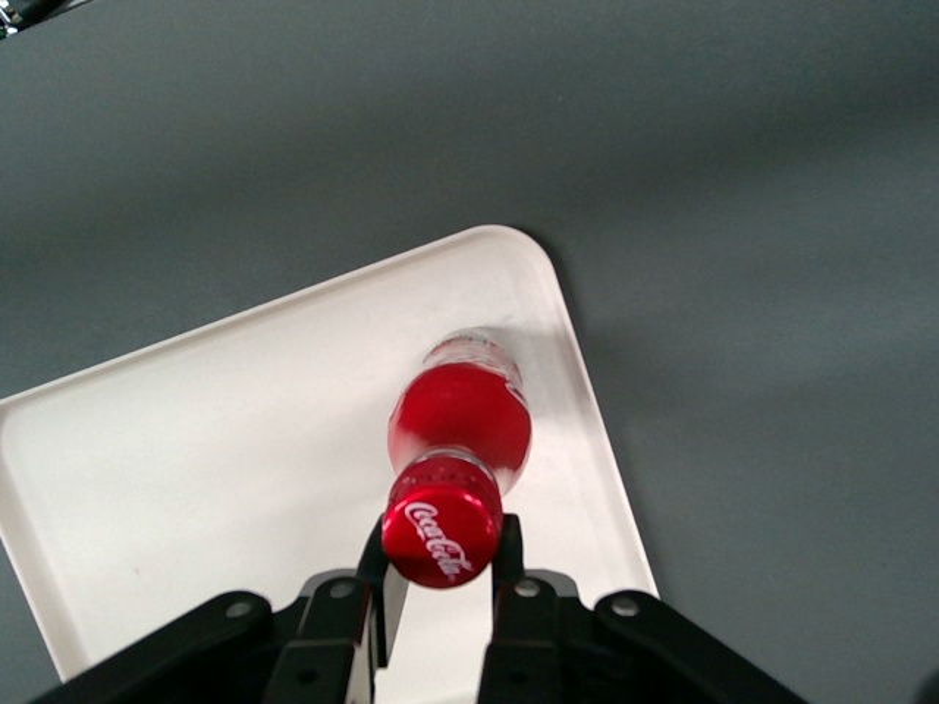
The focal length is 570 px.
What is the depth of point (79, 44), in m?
0.31
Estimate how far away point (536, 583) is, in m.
0.11
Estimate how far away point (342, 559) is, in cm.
33.5
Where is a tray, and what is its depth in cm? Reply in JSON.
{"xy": [194, 468], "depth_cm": 33.7}
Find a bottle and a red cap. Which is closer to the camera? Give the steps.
Bottle: at (461, 421), depth ≈ 16.6 cm
Red cap: at (442, 524), depth ≈ 12.1 cm
Depths: 12.1 < 16.6
Closer to the camera: red cap
